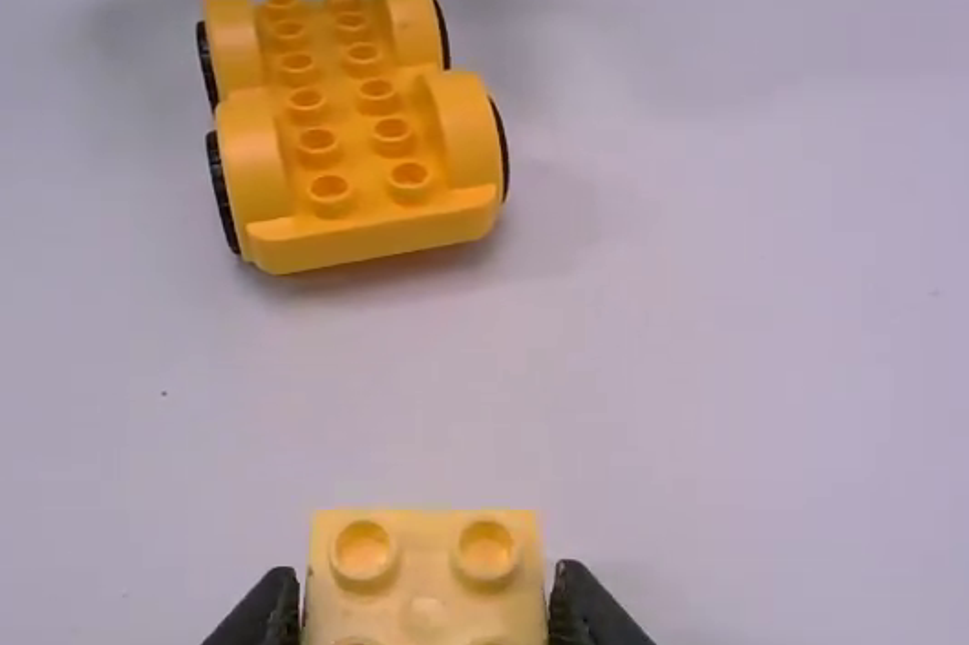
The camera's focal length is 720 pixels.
In this image, the depth of the black wheel seen at (212,137) is roughly 145 mm.
In the wrist camera view, aligning the jaws with the black wheel seen at (212,137) takes a move of 44 mm left and 47 mm up.
